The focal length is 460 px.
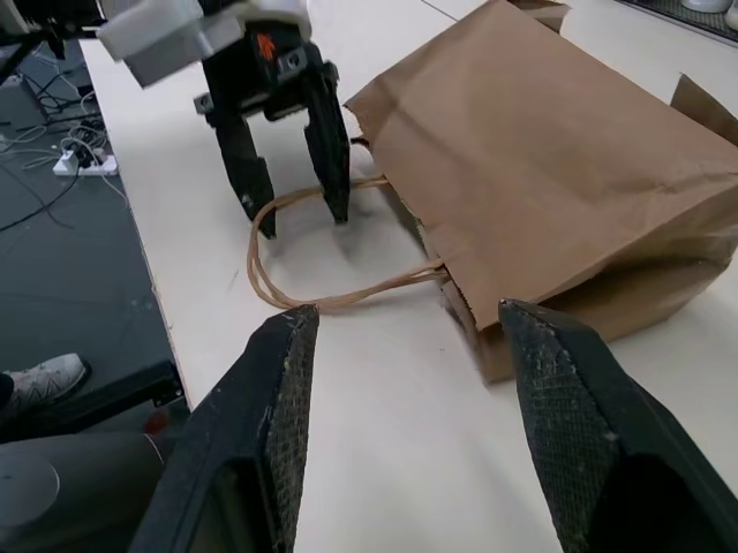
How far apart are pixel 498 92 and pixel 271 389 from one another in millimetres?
241

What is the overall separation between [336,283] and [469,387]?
0.094 metres

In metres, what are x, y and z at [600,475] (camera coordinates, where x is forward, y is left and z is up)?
(0.061, -0.032, -0.028)

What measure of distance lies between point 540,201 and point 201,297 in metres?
0.190

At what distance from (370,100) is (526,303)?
0.249 metres

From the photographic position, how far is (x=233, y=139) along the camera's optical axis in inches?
10.04

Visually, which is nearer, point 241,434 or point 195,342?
point 241,434

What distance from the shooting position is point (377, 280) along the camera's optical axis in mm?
260

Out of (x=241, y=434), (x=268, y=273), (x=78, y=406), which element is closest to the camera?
(x=241, y=434)

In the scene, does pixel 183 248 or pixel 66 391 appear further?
pixel 66 391

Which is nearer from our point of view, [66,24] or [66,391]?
[66,24]

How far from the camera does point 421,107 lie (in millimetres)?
289

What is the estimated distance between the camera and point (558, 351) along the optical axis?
7.4cm

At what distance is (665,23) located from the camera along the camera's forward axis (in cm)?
49.9

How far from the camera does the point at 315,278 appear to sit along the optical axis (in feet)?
0.868

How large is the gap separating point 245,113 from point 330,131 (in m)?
0.053

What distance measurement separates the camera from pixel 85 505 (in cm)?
33.8

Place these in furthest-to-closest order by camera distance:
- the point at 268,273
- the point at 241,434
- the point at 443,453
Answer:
the point at 268,273, the point at 443,453, the point at 241,434

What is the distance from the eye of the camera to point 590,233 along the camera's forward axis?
196 mm

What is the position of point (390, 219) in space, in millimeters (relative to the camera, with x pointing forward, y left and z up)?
(291, -17, 34)

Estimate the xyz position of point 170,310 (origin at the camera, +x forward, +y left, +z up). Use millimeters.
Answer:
(256, 110, -21)

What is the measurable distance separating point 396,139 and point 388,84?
42 millimetres

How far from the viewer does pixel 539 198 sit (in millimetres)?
220
